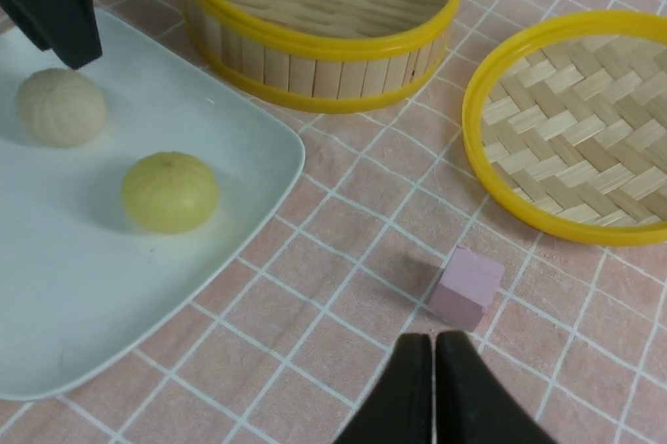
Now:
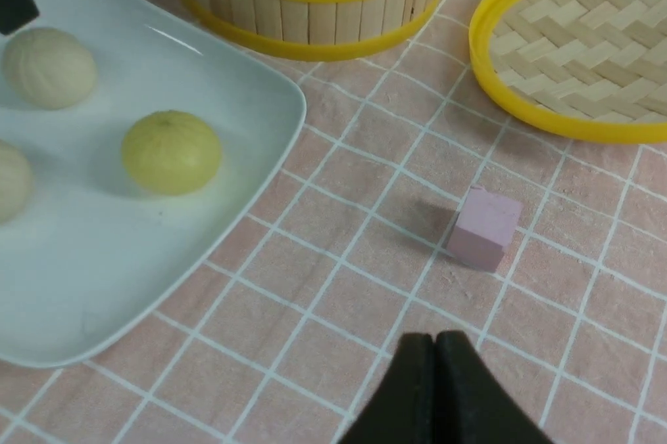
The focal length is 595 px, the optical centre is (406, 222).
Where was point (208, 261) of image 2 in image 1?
[194, 301]
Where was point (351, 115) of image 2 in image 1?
[347, 167]
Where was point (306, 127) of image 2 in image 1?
[302, 175]
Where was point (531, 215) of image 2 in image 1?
[512, 277]
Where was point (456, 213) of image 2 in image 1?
[440, 270]
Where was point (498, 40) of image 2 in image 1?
[492, 106]
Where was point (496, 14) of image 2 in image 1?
[491, 82]
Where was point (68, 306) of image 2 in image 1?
[53, 336]
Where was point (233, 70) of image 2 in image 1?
[237, 116]
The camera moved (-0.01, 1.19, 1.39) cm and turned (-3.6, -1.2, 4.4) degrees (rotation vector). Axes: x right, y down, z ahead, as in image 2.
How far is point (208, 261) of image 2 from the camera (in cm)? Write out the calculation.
In image 1: (194, 301)
Lens distortion: small
With the camera's turn undone = (194, 301) rotated by (3.6, 1.2, -4.4) degrees = (215, 278)
Disparity in y = 278 - 261 = 17 px
Pixels from centre = 278 - 222 = 56 px
Depth = (focal length × move down - pixels from centre × move ahead) / disparity = (595 × 1.19 - 56 × 1.39) / 17 = (708.05 - 77.84) / 17 = 630.21 / 17 = 37.1 cm
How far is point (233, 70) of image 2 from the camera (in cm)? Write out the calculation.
In image 1: (237, 116)
Lens distortion: small
With the camera's turn undone = (237, 116) rotated by (3.6, 1.2, -4.4) degrees = (239, 91)
Disparity in y = 91 - 70 = 21 px
Pixels from centre = 91 - 222 = -131 px
Depth = (focal length × move down - pixels from centre × move ahead) / disparity = (595 × 1.19 - (-131) × 1.39) / 21 = (708.05 - (-182.09)) / 21 = 890.14 / 21 = 42.4 cm
